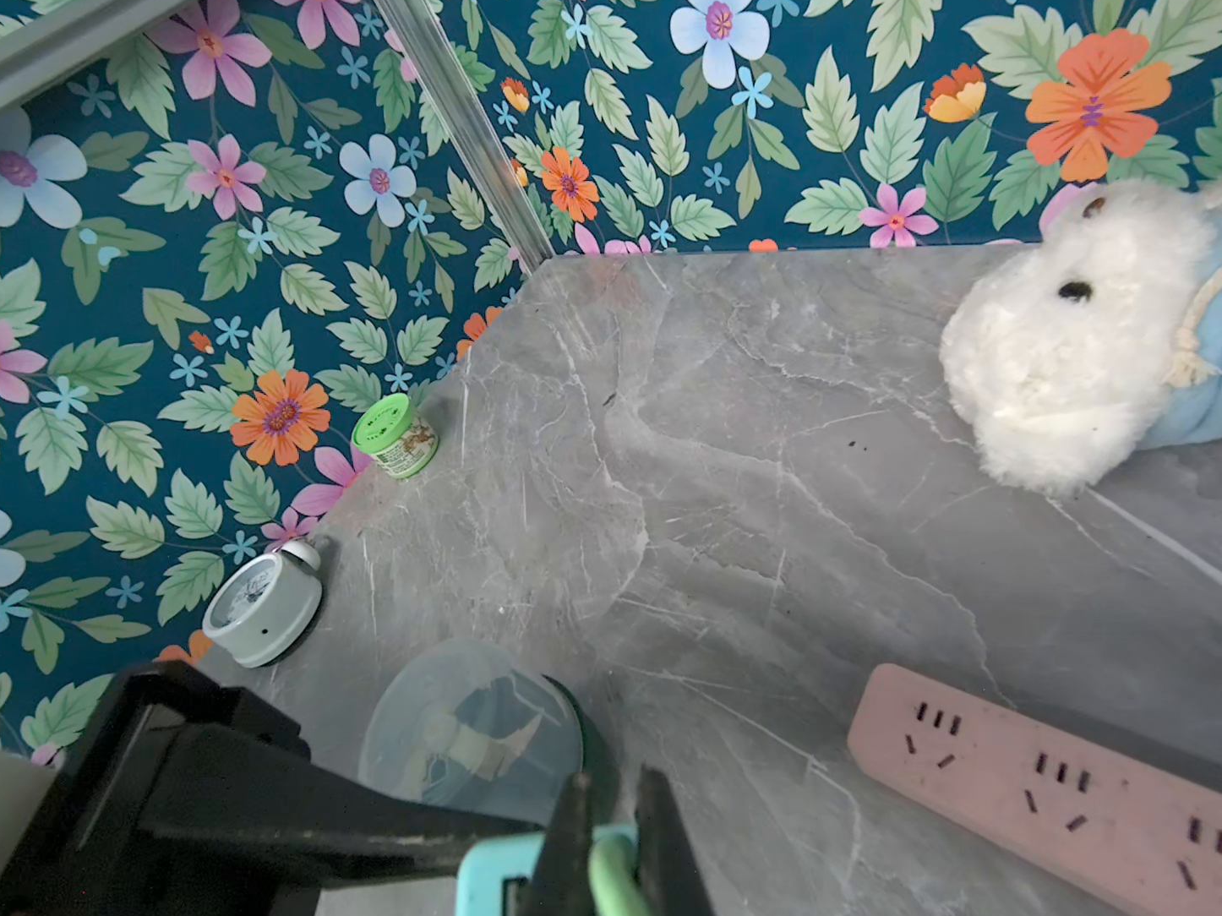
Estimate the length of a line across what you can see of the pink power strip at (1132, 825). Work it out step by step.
Actual span ~ 4.6 cm
Edge pixels: (1102, 899), (1155, 769)
Apparent span = sqrt((1155 - 1102)**2 + (899 - 769)**2) = 140 px
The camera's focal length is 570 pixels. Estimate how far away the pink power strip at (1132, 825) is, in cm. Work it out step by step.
Distance from the camera = focal length * actual span / apparent span = 570 * 4.6 / 140 = 18.7 cm
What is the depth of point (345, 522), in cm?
58.1
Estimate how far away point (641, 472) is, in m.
0.436
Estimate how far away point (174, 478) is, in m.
0.576
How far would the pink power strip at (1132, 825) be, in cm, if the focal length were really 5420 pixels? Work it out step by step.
Distance from the camera = focal length * actual span / apparent span = 5420 * 4.6 / 140 = 178.1 cm
